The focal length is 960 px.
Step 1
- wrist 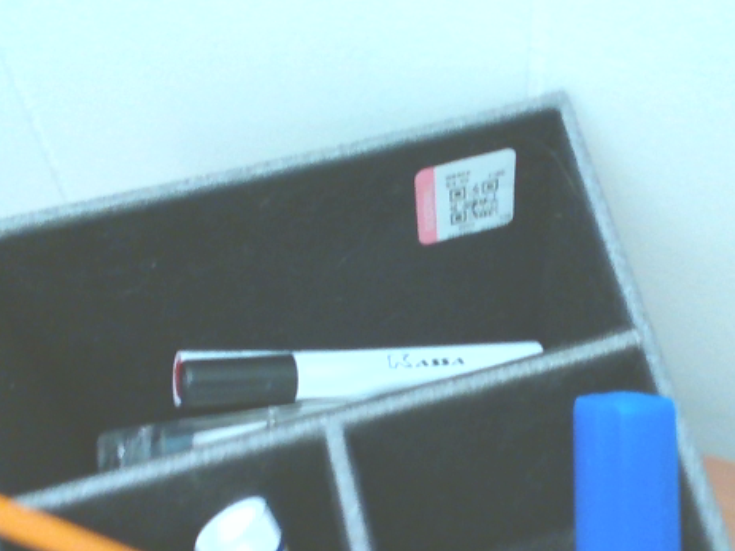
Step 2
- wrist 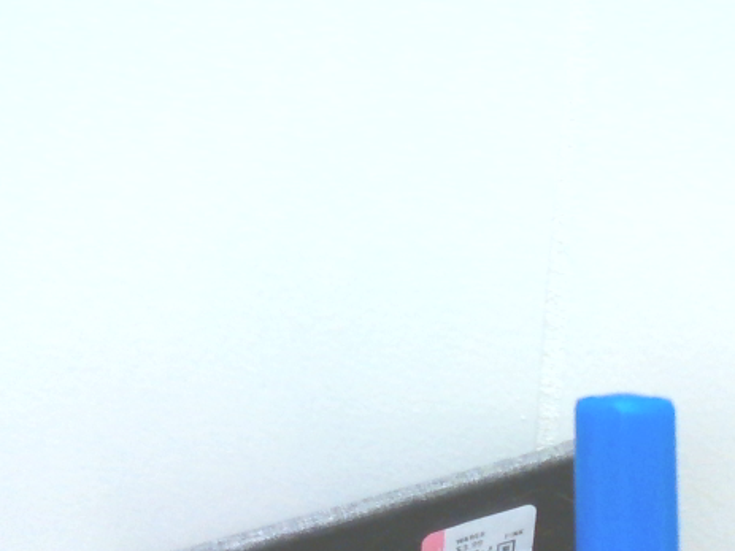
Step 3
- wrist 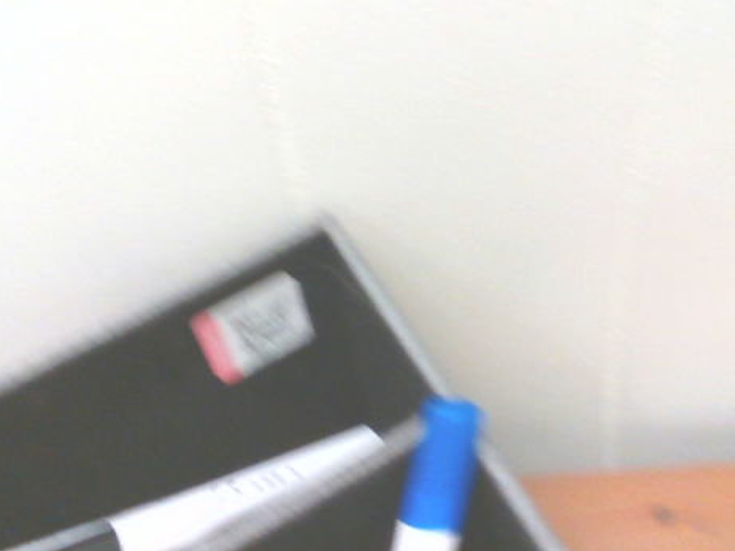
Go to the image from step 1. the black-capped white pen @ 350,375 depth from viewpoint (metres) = 0.323
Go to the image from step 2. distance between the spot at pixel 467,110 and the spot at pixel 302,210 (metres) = 0.051
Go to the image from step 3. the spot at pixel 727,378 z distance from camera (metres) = 0.368
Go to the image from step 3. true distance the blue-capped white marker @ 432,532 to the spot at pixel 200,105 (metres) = 0.137
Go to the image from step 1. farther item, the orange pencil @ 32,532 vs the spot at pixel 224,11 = spot at pixel 224,11
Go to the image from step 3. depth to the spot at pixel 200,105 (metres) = 0.278
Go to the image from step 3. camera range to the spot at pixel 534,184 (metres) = 0.301
